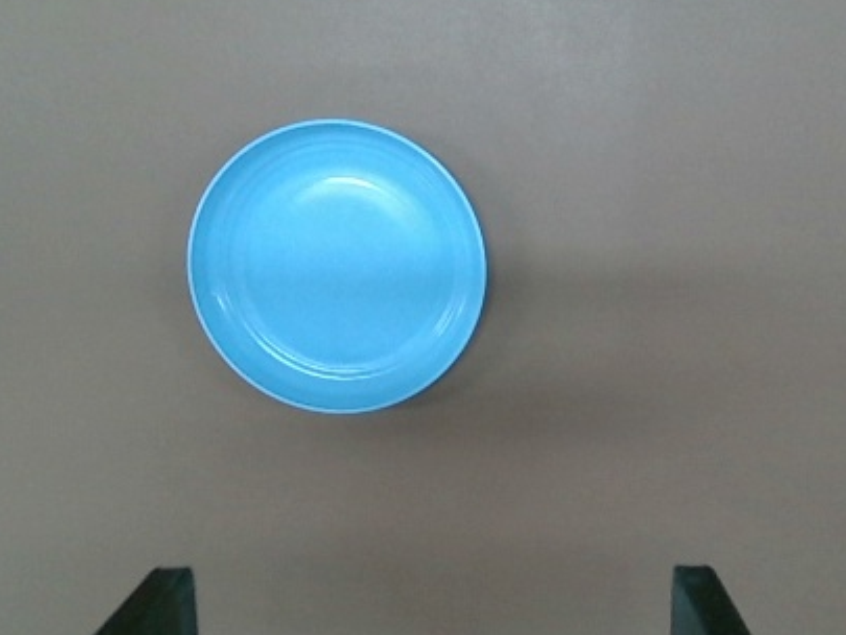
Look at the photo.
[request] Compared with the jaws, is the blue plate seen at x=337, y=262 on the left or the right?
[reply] Left for the blue plate seen at x=337, y=262.
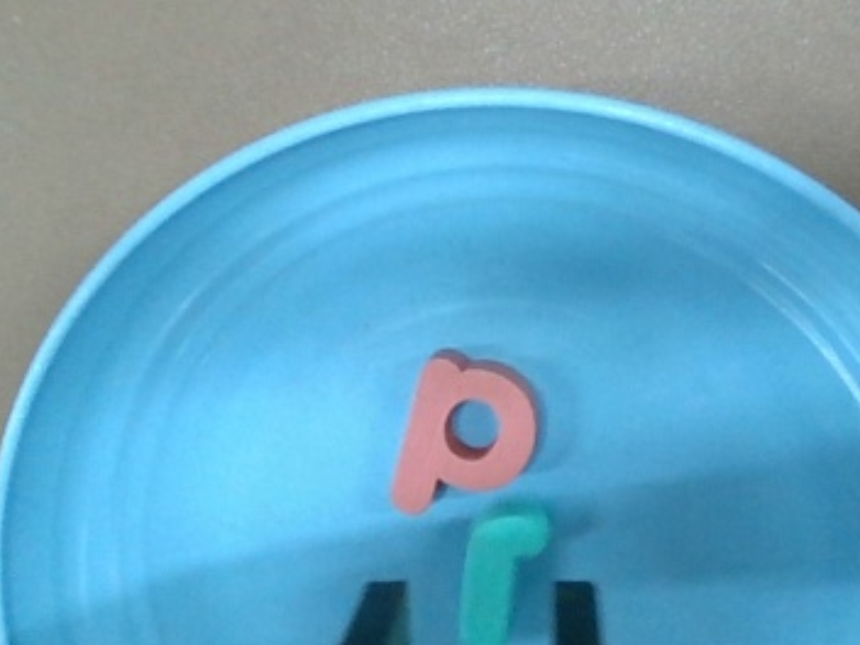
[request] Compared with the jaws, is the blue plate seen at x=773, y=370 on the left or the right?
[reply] Right for the blue plate seen at x=773, y=370.
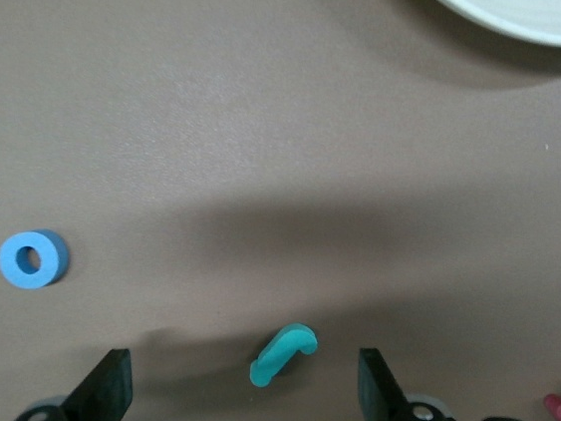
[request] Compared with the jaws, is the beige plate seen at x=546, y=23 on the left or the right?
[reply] Right for the beige plate seen at x=546, y=23.
